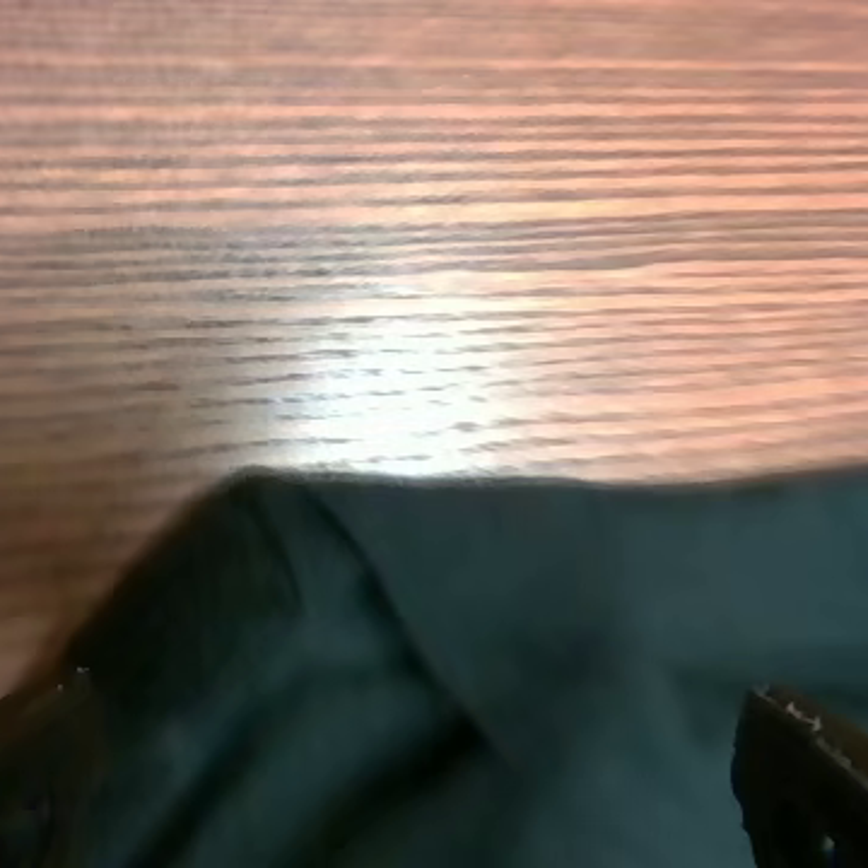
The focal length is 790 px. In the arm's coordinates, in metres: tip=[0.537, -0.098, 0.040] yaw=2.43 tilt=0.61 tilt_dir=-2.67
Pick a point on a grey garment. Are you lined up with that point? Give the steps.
Grey garment: at (425, 673)
Spot straight below the gripper: (359, 656)
Offset right in the picture ≈ 0.012 m
Offset up in the picture ≈ -0.003 m
Picture right, in the arm's axes = (cos(yaw), sin(yaw)) = (cos(2.43), sin(2.43)) = (-0.757, 0.653)
Picture up, in the arm's axes = (-sin(yaw), cos(yaw)) = (-0.653, -0.757)
Move = offset right × picture right + offset up × picture up = 0.012 × (-0.757, 0.653) + (-0.003) × (-0.653, -0.757) = (-0.007, 0.010) m
New position = tip + move = (0.537, -0.098) + (-0.007, 0.010) = (0.530, -0.088) m
Distance to move = √((-0.007)² + 0.010²) = 0.012 m
Lined up (within 0.02 m)? 0.012 < 0.02, so yes
